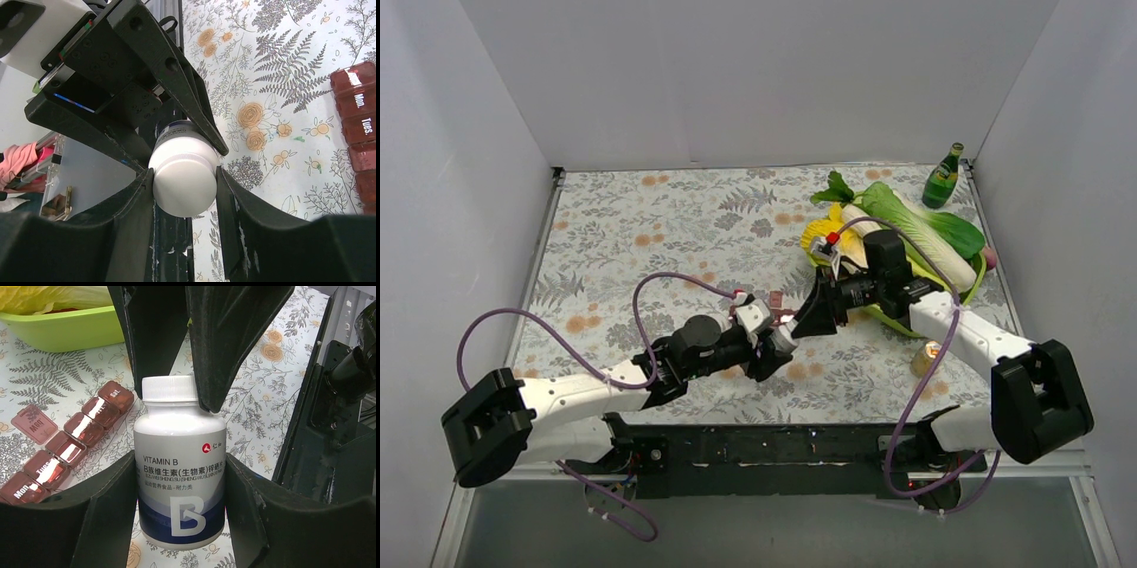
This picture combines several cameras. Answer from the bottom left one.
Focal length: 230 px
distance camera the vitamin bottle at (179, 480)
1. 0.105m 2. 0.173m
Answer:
1.
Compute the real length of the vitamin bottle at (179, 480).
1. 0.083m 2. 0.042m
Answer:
1.
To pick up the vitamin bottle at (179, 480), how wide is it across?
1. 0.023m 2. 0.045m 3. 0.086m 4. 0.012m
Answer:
2.
